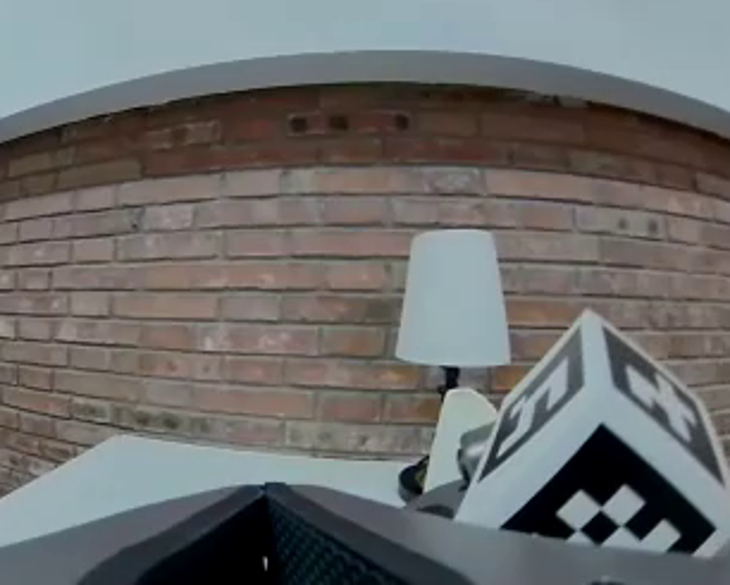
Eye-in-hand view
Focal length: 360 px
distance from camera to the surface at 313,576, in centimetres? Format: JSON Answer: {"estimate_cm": 7.0}
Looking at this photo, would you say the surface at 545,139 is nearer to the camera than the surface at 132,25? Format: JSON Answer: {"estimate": false}
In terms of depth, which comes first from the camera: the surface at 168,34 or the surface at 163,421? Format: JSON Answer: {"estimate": "surface at 168,34"}
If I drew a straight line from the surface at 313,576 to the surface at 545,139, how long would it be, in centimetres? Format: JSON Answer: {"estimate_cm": 80.3}
